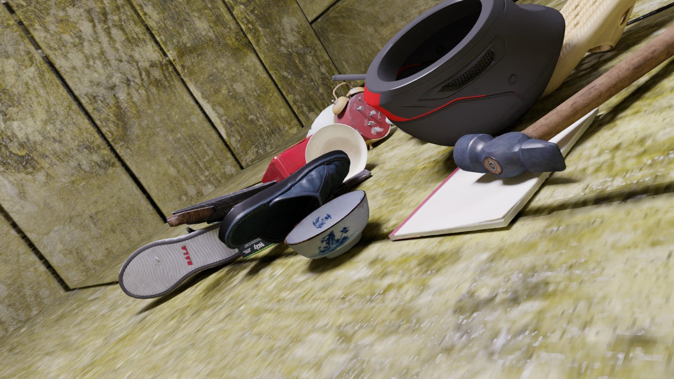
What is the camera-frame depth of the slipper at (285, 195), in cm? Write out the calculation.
Edge pixels: (219, 239), (349, 163)
Real size across the view ≈ 23.9 cm
Size in the image = √((349 - 219)² + (239 - 163)²) = 151 px
Focal length ≈ 480 px
Distance = focal length · real size / size in the image = 480 · 23.9 / 151 = 76.0 cm
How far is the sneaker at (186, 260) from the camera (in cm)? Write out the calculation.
Edge pixels: (120, 288), (218, 237)
Real size across the view ≈ 21.1 cm
Size in the image = √((218 - 120)² + (288 - 237)²) = 110 px
Distance = focal length · real size / size in the image = 480 · 21.1 / 110 = 92.1 cm
